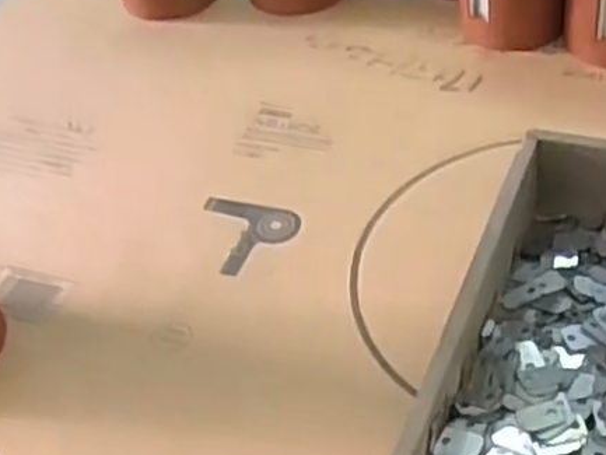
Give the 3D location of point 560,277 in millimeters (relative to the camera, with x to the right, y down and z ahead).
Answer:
(135, 26, 459)

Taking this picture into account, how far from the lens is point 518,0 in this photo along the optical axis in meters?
0.632

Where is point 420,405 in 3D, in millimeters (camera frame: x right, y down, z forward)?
(48, 73, 362)

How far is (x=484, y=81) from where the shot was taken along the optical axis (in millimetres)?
628

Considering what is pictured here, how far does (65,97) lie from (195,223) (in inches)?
7.08

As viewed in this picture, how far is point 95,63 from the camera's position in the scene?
70.3 cm

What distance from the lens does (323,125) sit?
0.621 metres

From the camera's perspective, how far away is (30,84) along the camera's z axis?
0.688m

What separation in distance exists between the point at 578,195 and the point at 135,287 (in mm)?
254

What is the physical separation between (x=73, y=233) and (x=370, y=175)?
18.4 cm

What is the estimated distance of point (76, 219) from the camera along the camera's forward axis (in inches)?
22.97

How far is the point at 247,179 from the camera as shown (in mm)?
586

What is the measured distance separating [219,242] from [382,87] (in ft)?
0.591

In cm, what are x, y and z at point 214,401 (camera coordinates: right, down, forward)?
(-4.3, 8.8, 46.2)

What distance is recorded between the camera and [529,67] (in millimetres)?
632

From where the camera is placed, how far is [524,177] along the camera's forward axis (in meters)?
0.460

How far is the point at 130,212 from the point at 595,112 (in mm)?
303
